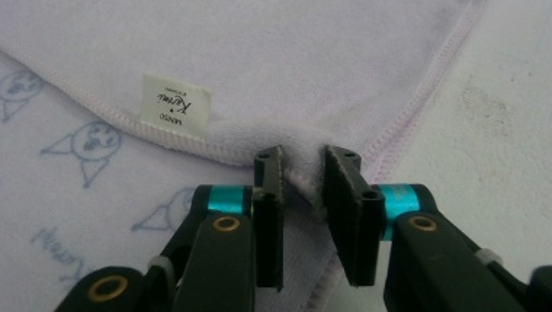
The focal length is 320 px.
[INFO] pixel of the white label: 176,109
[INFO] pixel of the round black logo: No round black logo visible
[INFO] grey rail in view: No
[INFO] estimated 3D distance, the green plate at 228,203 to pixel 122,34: No green plate in this image
